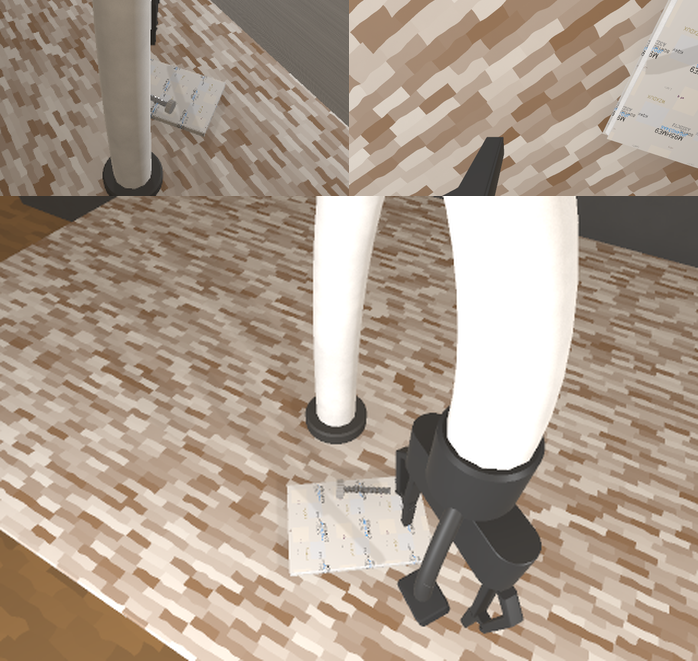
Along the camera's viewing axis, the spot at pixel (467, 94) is 17 cm out.
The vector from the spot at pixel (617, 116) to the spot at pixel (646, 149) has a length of 4 cm.
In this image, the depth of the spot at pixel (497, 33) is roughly 16 cm.
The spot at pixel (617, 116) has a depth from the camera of 16 cm.
